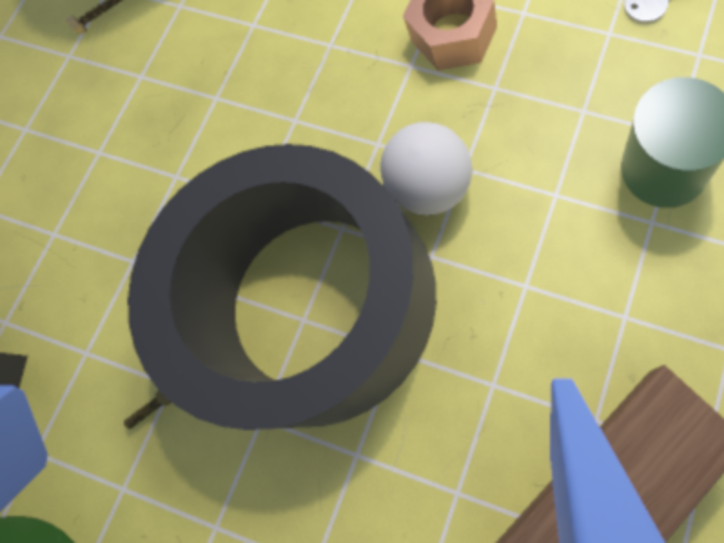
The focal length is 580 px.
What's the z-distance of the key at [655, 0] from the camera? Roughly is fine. 256 millimetres
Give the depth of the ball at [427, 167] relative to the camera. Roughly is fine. 233 millimetres
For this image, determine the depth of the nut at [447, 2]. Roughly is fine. 283 millimetres
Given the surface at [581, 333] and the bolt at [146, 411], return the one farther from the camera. the bolt at [146, 411]
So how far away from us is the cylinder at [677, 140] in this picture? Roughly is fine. 199 millimetres
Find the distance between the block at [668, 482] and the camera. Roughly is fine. 182 millimetres
